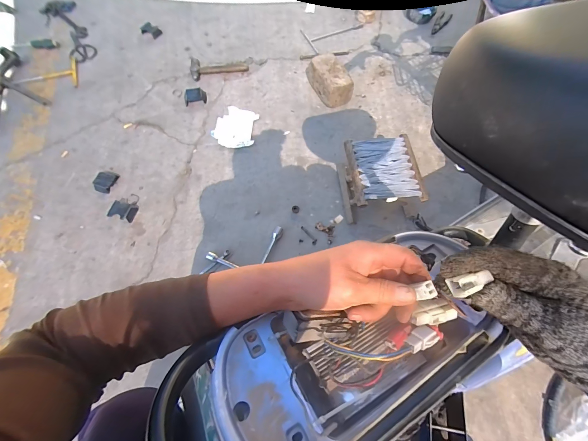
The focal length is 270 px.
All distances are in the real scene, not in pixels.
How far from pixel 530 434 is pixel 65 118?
6.052 ft

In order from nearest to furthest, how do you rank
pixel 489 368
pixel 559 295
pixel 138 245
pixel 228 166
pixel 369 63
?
pixel 559 295, pixel 489 368, pixel 138 245, pixel 228 166, pixel 369 63

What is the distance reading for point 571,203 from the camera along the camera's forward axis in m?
0.156

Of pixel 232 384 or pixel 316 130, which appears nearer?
pixel 232 384

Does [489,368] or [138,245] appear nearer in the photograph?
[489,368]

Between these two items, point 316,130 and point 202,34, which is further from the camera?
point 202,34

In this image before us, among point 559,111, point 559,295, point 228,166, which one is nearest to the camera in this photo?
point 559,111

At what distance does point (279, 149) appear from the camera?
1028mm

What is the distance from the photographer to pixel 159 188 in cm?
97.5

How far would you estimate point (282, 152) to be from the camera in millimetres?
1023

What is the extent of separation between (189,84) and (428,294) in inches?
50.38

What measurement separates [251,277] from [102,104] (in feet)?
4.289

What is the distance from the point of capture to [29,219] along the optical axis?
877 mm

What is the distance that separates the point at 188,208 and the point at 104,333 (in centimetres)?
73.9

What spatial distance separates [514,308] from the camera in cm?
20.6

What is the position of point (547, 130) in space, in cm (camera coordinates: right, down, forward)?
(14.0, -5.0, 14.8)

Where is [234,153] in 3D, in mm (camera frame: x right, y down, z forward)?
(-229, -257, 1018)

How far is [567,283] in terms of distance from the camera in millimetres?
198

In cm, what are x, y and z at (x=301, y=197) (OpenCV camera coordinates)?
(2.5, -8.1, 94.2)

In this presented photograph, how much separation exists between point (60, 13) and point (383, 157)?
1.809 m

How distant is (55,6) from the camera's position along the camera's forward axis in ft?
4.527

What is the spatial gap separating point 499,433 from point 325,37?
5.130ft

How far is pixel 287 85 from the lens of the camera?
115.4 cm
